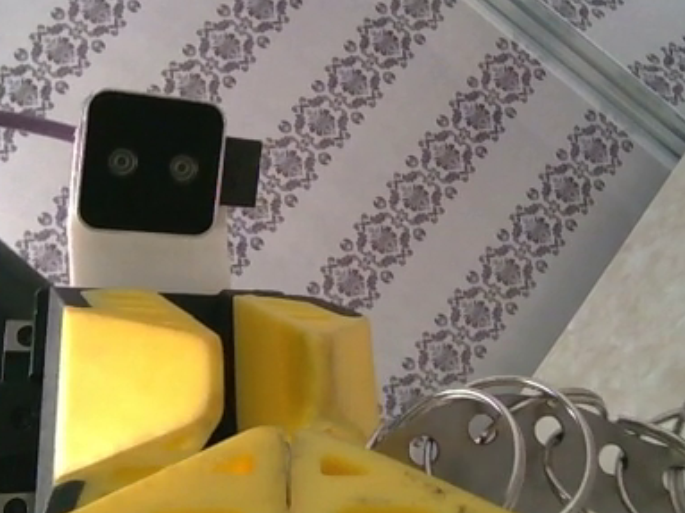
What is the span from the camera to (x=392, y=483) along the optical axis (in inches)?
3.07

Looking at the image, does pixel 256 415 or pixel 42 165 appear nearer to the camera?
pixel 256 415

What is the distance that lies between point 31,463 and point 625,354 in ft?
1.838

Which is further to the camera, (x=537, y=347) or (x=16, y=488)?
(x=537, y=347)

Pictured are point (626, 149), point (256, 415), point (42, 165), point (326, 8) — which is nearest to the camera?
point (256, 415)

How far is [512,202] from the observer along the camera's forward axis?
815 mm

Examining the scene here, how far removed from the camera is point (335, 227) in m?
0.778

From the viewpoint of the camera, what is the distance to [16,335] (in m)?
0.197

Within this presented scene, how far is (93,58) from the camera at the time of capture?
73.3 cm

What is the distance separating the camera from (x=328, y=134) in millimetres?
780

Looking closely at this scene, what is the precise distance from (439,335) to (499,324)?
71 millimetres

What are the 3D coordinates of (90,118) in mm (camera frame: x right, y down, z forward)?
(-73, -40, 196)

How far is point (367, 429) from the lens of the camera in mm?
147

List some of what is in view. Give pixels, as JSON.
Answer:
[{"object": "keyring", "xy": [589, 462]}]

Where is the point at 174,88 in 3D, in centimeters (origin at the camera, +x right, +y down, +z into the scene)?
(-18.4, -18.4, 74.9)

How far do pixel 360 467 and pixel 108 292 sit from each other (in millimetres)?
106

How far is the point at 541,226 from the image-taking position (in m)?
0.821

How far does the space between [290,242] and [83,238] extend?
1.866 feet
